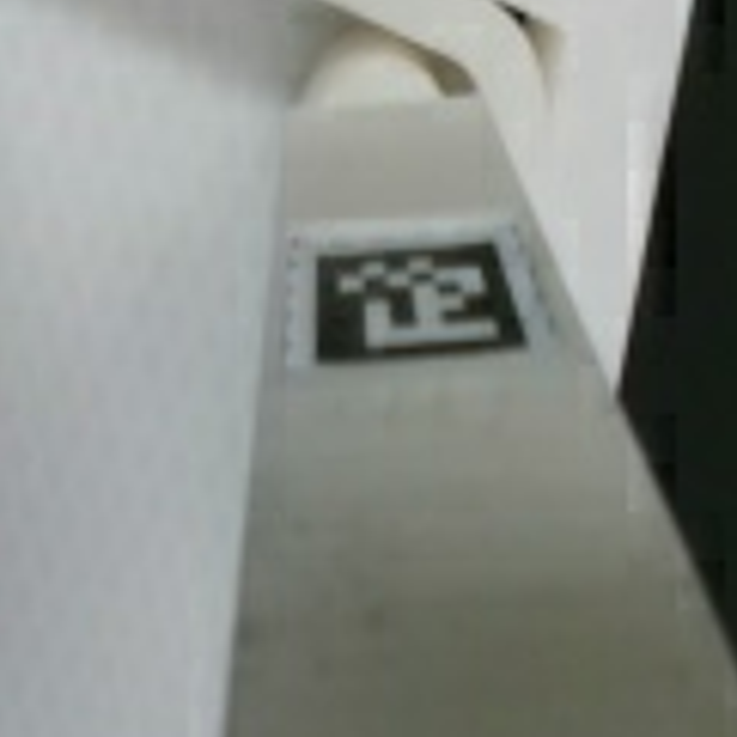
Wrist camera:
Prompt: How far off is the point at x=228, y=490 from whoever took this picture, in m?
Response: 0.197

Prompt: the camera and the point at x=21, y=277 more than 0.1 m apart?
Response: Yes

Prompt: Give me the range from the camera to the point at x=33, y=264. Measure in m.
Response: 0.186

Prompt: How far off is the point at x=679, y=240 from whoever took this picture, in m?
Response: 0.196

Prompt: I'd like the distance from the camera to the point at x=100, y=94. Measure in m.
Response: 0.181

